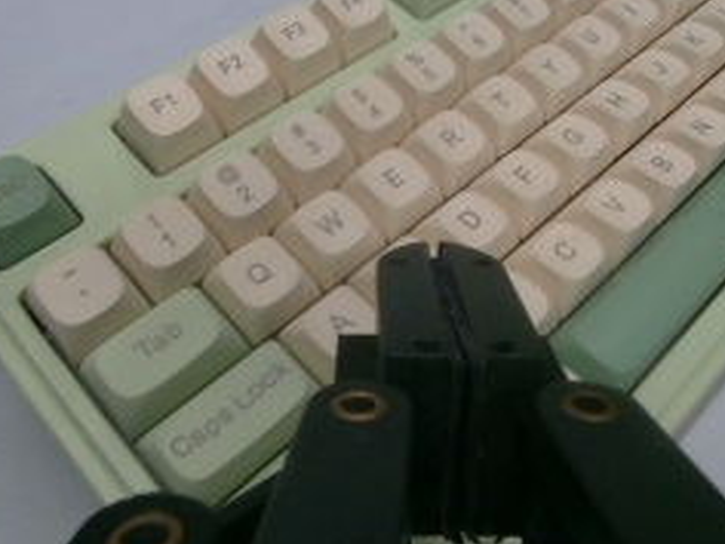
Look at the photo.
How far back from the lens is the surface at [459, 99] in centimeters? About 16.7 centimetres
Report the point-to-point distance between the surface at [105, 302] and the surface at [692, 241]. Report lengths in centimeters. About 12.4 centimetres
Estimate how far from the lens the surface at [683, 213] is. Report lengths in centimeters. About 15.4 centimetres
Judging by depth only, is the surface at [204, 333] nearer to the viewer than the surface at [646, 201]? Yes
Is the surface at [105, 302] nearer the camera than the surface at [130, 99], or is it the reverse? The surface at [105, 302]
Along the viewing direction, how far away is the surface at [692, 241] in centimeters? About 14.7 centimetres
